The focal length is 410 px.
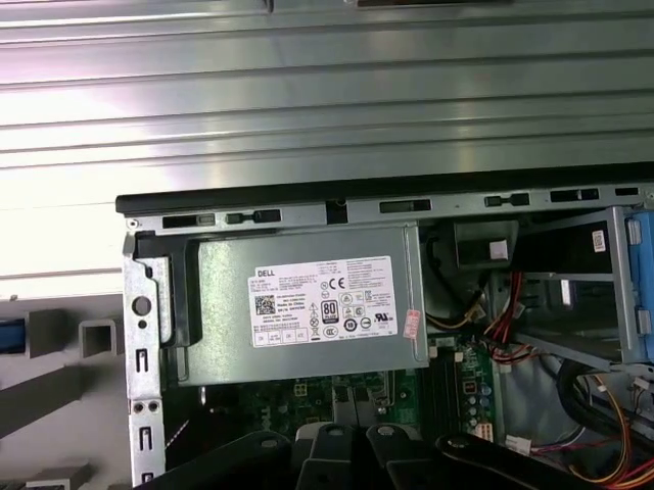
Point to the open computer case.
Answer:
(143, 305)

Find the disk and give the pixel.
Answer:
[8,335]

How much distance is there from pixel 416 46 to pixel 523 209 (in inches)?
9.57

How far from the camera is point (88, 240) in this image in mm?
370

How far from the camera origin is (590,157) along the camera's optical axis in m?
0.378

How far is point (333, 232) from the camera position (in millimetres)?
217

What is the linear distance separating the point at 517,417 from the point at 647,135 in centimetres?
29.2

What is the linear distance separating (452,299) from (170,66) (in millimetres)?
341

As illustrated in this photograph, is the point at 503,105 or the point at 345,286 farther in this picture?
the point at 503,105

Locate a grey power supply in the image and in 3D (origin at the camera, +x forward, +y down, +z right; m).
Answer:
(221,305), at (0.214, 0.028, -0.055)

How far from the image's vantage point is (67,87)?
1.237 ft

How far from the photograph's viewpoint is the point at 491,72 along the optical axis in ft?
1.250

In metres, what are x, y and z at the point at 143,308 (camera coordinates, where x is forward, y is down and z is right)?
(0.201, 0.028, -0.090)

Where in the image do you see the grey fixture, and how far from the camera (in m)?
[82,337], 0.321 m

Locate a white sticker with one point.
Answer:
[326,302]

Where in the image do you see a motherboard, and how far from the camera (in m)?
[466, 387], 0.350 m

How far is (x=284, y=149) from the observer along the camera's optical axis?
0.375 m

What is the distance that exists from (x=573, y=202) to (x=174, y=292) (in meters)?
0.214

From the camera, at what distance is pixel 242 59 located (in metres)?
0.379

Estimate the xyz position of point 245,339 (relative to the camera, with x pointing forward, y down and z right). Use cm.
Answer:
(21.4, 4.6, -4.2)

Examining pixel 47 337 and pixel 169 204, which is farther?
pixel 47 337

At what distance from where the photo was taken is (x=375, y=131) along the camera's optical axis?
0.377 meters

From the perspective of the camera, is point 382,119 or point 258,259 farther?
point 382,119
